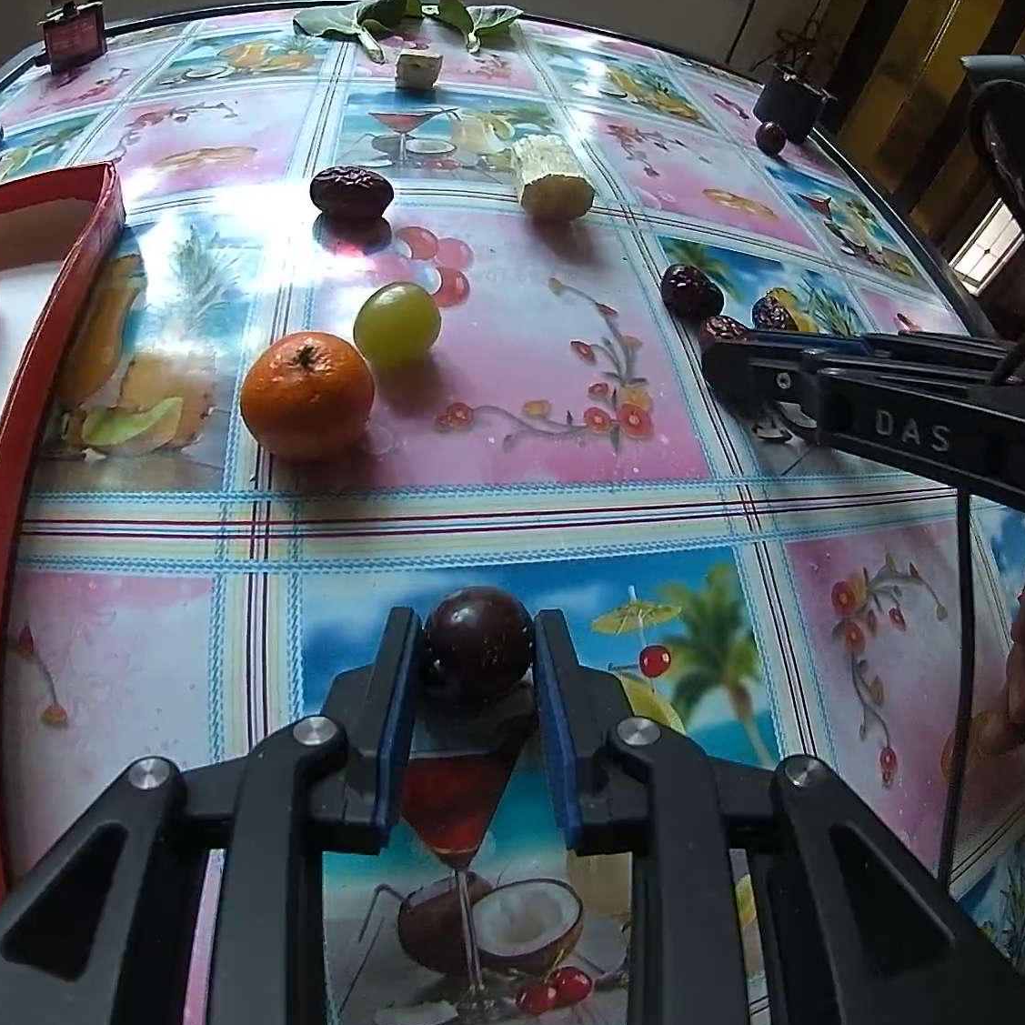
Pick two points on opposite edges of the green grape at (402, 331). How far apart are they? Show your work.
Real size ≈ 2.3 cm
Opposite edges: (369, 298), (425, 354)
Size in pixels = √((425 − 369)² + (354 − 298)²) = 79 px
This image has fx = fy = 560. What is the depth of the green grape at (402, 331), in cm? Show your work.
Depth = focal length × real size / size in pixels = 560 × 2.3 / 79 = 16.3 cm
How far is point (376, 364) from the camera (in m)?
0.16
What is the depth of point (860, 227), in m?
0.31
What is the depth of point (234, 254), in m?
0.18
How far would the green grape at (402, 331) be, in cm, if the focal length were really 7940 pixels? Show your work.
Depth = focal length × real size / size in pixels = 7940 × 2.3 / 79 = 231.2 cm
